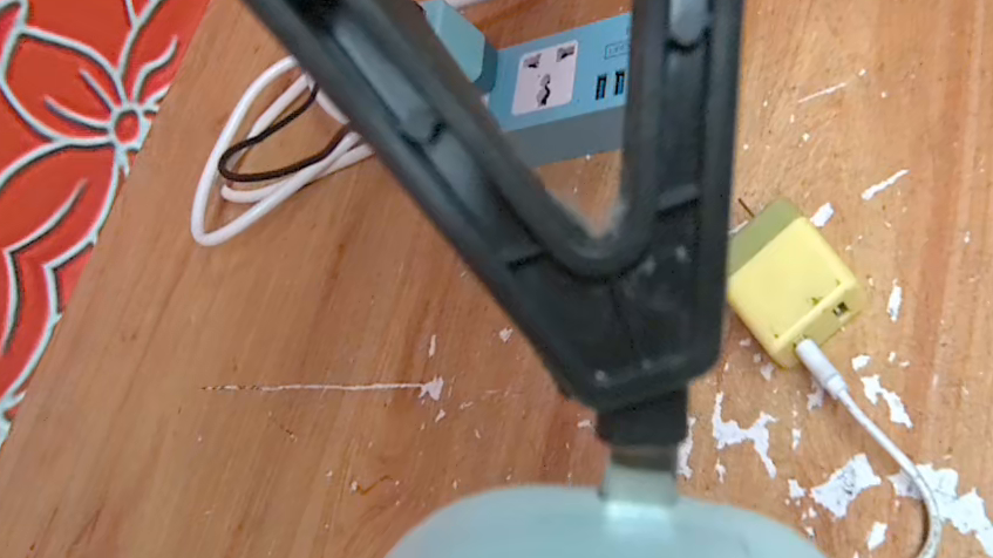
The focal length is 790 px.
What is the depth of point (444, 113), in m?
0.074
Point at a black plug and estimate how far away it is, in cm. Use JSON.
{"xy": [644, 431], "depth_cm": 8.1}
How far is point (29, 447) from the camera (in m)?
0.518
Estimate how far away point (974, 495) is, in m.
0.253
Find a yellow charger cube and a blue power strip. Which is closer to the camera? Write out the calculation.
Yellow charger cube: pixel (793, 283), depth ≈ 28.2 cm
Blue power strip: pixel (558, 89), depth ≈ 37.0 cm
Comparison: 28.2 < 37.0
Closer to the camera: yellow charger cube
